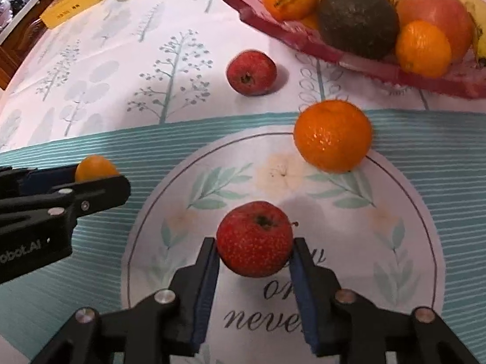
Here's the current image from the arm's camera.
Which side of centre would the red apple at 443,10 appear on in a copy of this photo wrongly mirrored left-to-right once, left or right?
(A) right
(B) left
(B)
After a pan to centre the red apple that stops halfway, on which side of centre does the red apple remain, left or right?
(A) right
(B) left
(A)
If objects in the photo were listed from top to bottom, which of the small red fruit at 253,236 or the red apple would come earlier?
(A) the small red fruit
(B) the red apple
(B)
